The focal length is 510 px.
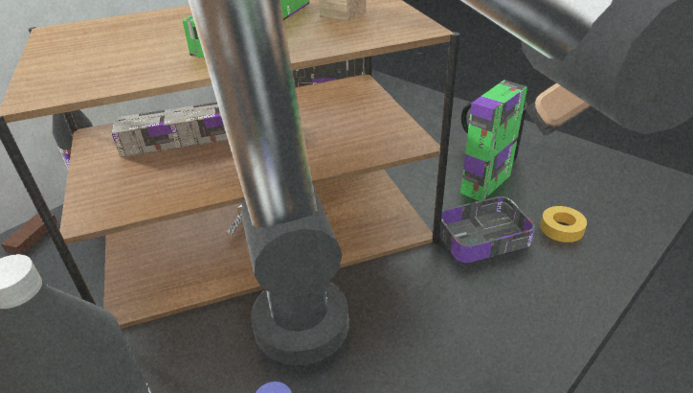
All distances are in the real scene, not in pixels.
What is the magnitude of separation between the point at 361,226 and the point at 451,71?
0.286m

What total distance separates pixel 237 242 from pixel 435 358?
33.8 cm

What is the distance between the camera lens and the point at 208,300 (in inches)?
26.87

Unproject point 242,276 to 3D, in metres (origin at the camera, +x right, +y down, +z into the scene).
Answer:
(-0.146, 0.112, 0.716)

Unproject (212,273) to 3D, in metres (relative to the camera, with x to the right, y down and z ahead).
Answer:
(-0.191, 0.109, 0.723)

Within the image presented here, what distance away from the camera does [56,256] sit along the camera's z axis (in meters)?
0.774

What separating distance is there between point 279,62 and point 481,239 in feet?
1.528

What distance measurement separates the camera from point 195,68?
1.761 feet

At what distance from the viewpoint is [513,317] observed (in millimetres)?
654

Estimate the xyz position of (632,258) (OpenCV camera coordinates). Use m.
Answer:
(0.399, 0.086, 0.731)

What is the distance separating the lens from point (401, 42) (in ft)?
1.871

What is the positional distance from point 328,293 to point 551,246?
1.117 ft

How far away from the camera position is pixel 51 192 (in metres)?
1.009

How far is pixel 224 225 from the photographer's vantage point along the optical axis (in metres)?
0.807

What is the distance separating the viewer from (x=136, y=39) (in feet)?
2.018

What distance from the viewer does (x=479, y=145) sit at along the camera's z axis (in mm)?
792

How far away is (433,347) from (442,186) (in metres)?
0.214
